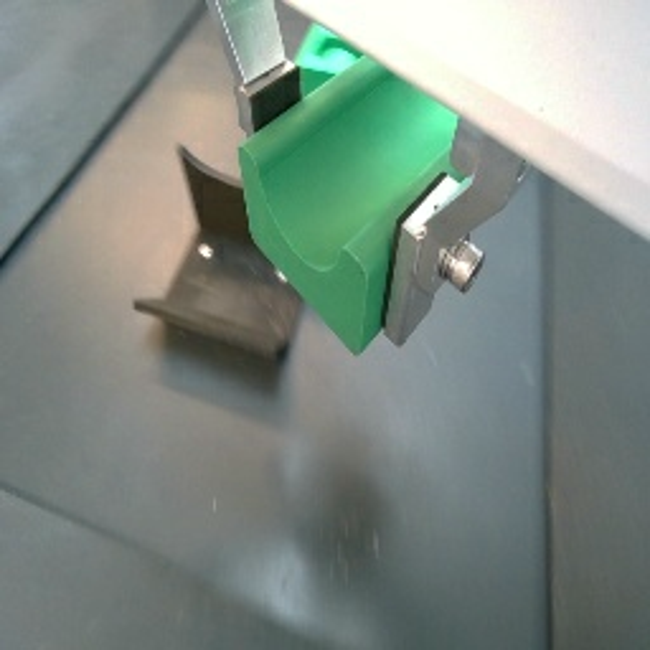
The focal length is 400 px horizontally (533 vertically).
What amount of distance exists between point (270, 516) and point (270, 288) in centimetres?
14.8

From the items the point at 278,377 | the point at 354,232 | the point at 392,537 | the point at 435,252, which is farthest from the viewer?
the point at 278,377

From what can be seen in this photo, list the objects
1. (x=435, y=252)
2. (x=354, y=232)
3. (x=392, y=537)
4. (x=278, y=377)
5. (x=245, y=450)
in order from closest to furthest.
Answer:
(x=435, y=252) < (x=354, y=232) < (x=392, y=537) < (x=245, y=450) < (x=278, y=377)

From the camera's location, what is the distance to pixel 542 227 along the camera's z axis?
15.33 inches

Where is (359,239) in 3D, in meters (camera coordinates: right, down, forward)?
(0.012, -0.018, 0.113)

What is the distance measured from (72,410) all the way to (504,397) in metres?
0.342

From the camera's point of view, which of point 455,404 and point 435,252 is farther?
point 455,404

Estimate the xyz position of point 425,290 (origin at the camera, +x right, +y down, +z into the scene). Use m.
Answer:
(0.032, -0.008, 0.117)

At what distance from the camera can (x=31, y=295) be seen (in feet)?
1.193

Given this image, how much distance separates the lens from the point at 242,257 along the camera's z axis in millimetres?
370

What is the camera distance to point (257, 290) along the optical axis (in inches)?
13.88

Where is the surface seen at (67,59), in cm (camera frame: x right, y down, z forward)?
(-28.8, -22.9, 45.1)

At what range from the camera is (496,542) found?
0.264m

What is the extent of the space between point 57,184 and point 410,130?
0.414 meters

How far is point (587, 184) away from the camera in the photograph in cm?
6.2

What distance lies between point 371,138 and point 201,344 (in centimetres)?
22.8

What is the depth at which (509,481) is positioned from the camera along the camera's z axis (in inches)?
11.10

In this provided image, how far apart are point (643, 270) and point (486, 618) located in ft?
0.720

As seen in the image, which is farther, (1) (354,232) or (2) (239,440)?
(2) (239,440)

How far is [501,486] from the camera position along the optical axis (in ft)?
0.919

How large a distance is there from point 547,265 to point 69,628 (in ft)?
1.356

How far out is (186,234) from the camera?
0.394 metres

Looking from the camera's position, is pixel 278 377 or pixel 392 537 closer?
pixel 392 537
